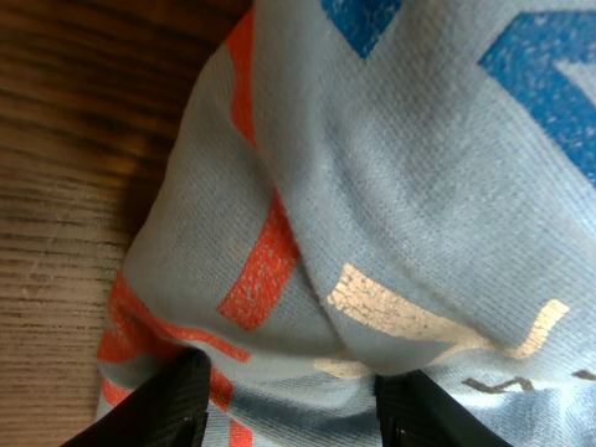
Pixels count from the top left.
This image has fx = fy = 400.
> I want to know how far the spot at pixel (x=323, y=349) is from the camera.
Its depth is about 3 in.
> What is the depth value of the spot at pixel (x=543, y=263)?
Approximately 2 in.
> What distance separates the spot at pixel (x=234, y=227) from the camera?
Somewhere near 3 in.
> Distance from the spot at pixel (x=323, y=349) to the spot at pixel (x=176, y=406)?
Around 1 in.
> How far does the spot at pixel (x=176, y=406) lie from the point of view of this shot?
Depth: 3 in.
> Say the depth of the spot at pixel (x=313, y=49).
I'd estimate 2 in.
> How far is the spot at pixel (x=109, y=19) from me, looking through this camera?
It's roughly 3 in from the lens.
